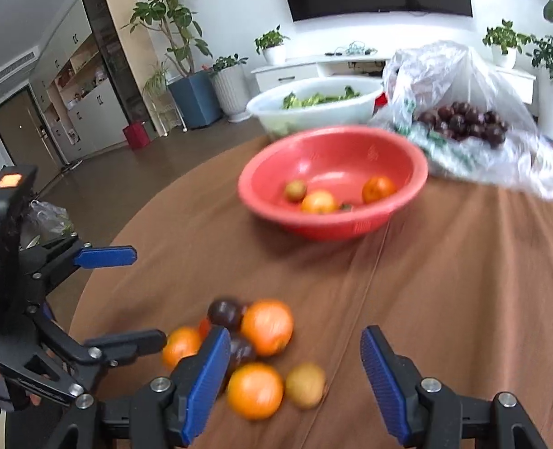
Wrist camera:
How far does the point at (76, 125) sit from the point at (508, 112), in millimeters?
4999 mm

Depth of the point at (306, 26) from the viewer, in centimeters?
178 cm

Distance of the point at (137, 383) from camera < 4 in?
No

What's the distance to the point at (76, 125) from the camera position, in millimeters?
3437 mm

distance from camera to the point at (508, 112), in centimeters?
27 cm

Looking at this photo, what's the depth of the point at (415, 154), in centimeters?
25 cm

